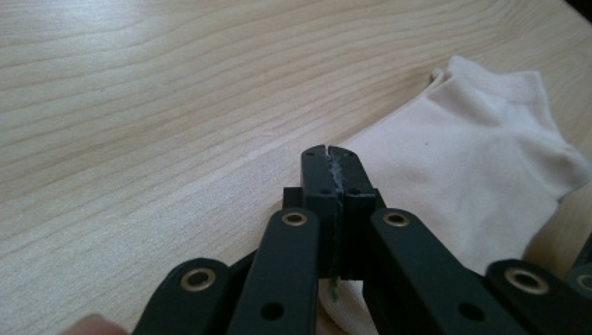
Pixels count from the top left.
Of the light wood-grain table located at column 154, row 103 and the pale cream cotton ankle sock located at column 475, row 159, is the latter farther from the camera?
yep

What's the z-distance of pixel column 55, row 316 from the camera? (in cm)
7.5 cm

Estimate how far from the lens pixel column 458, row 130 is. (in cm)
15.0 cm

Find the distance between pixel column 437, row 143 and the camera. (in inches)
5.5 in

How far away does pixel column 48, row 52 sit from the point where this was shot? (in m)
0.106 m

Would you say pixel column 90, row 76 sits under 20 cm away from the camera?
yep

